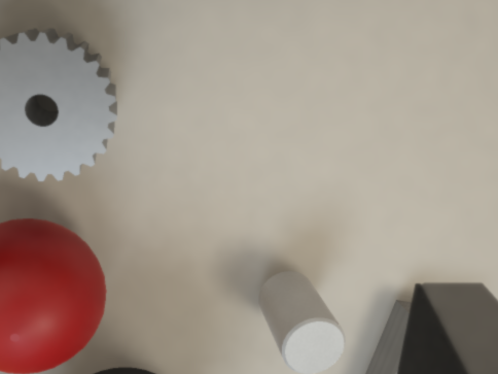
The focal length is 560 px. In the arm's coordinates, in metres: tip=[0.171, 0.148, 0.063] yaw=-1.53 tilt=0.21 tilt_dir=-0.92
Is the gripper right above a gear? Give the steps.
Gear: at (33, 125)
Where the gripper would land: (142, 162)
Gap right in the picture ≈ -0.029 m
Gap up in the picture ≈ 0.018 m
Picture right, in the arm's axes = (cos(yaw), sin(yaw)) = (cos(-1.53), sin(-1.53)) = (0.041, -0.999)
Picture up, in the arm's axes = (-sin(yaw), cos(yaw)) = (0.999, 0.041)
Move = gap right · picture right + gap up · picture up = -0.029 · (0.041, -0.999) + 0.018 · (0.999, 0.041) = (0.017, 0.030) m
Target = tip + move = (0.171, 0.148) + (0.017, 0.030) = (0.188, 0.178) m
Length of the move = √(0.017² + 0.030²) = 0.034 m
Lined up (within 0.02 m)? 0.034 ≥ 0.02, so no
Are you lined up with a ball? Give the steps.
Ball: at (24, 296)
Where the gripper would land: (142, 162)
Gap right in the picture ≈ -0.034 m
Gap up in the picture ≈ -0.024 m
Picture right, in the arm's axes = (cos(yaw), sin(yaw)) = (cos(-1.53), sin(-1.53)) = (0.041, -0.999)
Picture up, in the arm's axes = (-sin(yaw), cos(yaw)) = (0.999, 0.041)
Move = gap right · picture right + gap up · picture up = -0.034 · (0.041, -0.999) + (-0.024) · (0.999, 0.041) = (-0.025, 0.033) m
Target = tip + move = (0.171, 0.148) + (-0.025, 0.033) = (0.146, 0.181) m
Length of the move = √((-0.025)² + 0.033²) = 0.041 m
Lined up (within 0.02 m)? 0.041 ≥ 0.02, so no
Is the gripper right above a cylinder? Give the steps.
Cylinder: at (300, 323)
Where the gripper would land: (142, 162)
Gap right in the picture ≈ 0.047 m
Gap up in the picture ≈ -0.047 m
Picture right, in the arm's axes = (cos(yaw), sin(yaw)) = (cos(-1.53), sin(-1.53)) = (0.041, -0.999)
Picture up, in the arm's axes = (-sin(yaw), cos(yaw)) = (0.999, 0.041)
Move = gap right · picture right + gap up · picture up = 0.047 · (0.041, -0.999) + (-0.047) · (0.999, 0.041) = (-0.045, -0.049) m
Target = tip + move = (0.171, 0.148) + (-0.045, -0.049) = (0.126, 0.099) m
Length of the move = √((-0.045)² + (-0.049)²) = 0.067 m
Lined up (within 0.02 m)? 0.067 ≥ 0.02, so no
